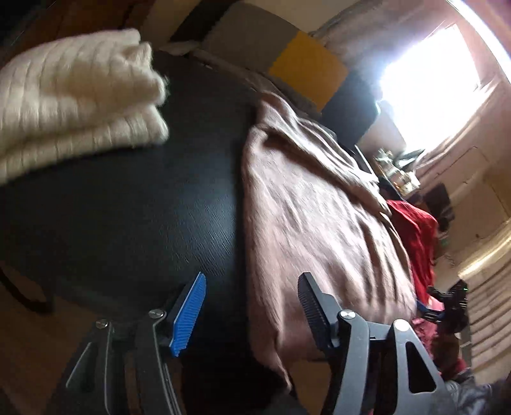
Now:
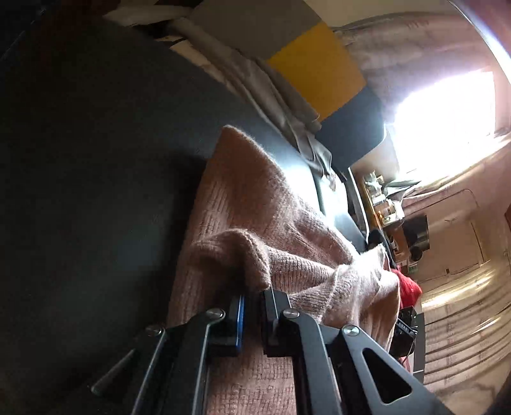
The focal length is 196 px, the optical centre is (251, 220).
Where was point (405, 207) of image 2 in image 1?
[419, 177]
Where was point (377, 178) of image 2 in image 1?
[386, 153]
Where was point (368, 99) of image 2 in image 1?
[354, 83]
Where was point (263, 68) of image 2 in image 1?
[265, 77]
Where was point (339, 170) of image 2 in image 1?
[346, 147]
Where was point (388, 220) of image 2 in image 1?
[406, 191]
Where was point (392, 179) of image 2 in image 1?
[400, 152]
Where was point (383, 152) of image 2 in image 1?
[384, 128]
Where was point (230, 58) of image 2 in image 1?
[240, 73]
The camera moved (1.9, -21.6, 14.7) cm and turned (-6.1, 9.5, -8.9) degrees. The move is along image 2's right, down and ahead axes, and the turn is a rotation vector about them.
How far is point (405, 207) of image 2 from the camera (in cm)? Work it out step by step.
Same point in image 1: (419, 177)
Lens distortion: too large to triangulate
Estimated depth ≈ 149.6 cm
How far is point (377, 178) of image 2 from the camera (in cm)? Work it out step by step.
Same point in image 1: (386, 153)
Lens distortion: too large to triangulate
Estimated depth ≈ 138.7 cm
